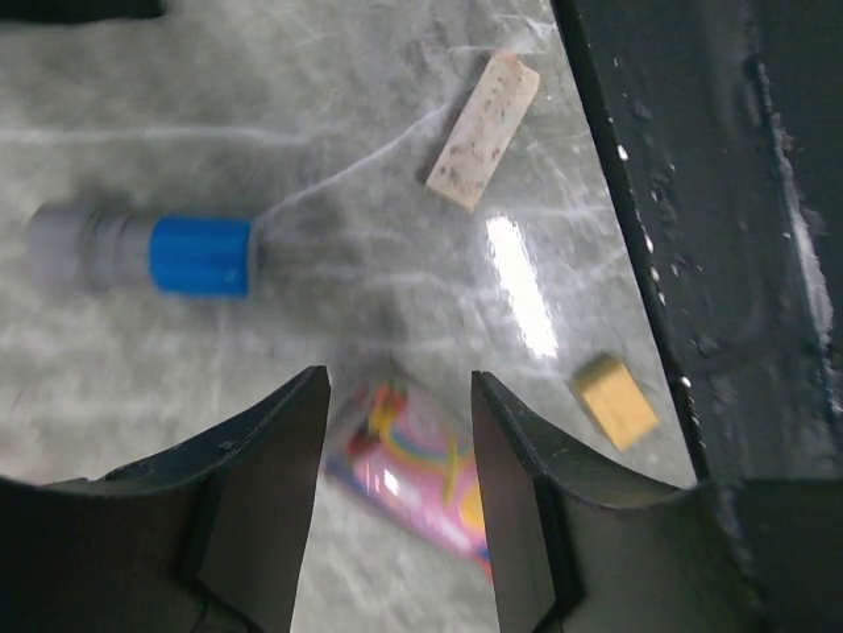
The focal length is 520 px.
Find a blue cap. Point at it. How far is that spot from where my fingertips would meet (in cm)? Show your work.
Where the fingertips would meet: at (399, 381), depth ≈ 14.9 cm
Blue cap: at (200, 256), depth ≈ 17.3 cm
Forward = object depth - fingertip depth = 17.3 - 14.9 = 2.4 cm
Right of the fingertips ≈ -6.8 cm
Down from the fingertips ≈ -3.9 cm
Straight-line distance = √(forward² + right² + down²) = √(2.4² + (-6.8)² + (-3.9)²) = 8.2 cm
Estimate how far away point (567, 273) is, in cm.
21.3
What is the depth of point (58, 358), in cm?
20.0
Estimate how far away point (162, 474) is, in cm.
7.3
